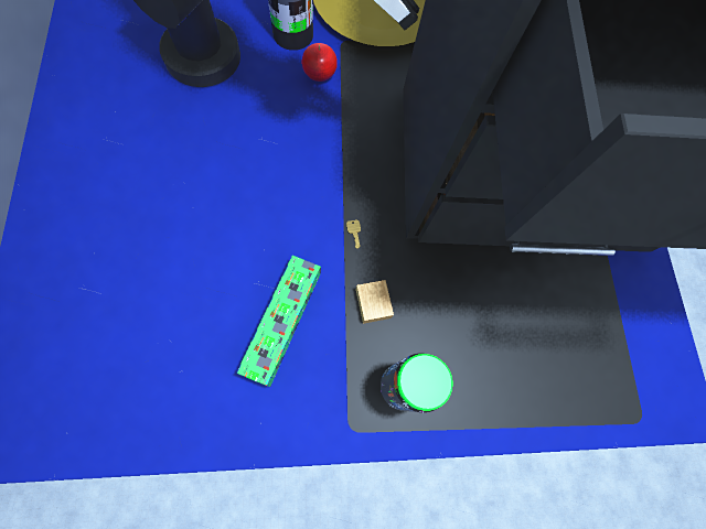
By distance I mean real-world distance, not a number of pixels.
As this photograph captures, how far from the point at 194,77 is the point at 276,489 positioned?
108.3cm

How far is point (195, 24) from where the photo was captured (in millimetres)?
670

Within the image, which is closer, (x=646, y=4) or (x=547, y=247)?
(x=646, y=4)

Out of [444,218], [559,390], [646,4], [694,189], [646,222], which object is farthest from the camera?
[559,390]

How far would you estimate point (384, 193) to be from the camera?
0.715 meters

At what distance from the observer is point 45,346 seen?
0.608 meters

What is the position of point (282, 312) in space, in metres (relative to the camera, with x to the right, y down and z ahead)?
(-0.100, 0.068, 0.607)

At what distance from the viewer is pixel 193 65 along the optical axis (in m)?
0.730

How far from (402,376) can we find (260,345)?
0.710 feet

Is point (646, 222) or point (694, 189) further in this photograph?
point (646, 222)

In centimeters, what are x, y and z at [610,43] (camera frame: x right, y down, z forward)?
(24.7, -21.2, 40.8)

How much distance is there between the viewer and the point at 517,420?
615 mm

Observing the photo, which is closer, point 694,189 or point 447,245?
point 694,189

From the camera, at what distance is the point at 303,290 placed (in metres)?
0.619

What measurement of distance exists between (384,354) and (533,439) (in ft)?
0.797

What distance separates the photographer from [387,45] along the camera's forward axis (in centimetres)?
78.8

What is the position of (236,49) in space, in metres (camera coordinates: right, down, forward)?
(-0.205, -0.380, 0.751)

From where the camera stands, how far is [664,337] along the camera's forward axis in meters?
0.669

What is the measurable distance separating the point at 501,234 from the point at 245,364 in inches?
16.32

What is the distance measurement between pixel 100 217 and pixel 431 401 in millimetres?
572

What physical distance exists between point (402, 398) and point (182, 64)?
2.142 feet

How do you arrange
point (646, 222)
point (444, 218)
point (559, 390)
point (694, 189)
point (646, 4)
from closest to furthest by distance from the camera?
1. point (694, 189)
2. point (646, 222)
3. point (646, 4)
4. point (444, 218)
5. point (559, 390)

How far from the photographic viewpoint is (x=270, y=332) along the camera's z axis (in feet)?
1.961
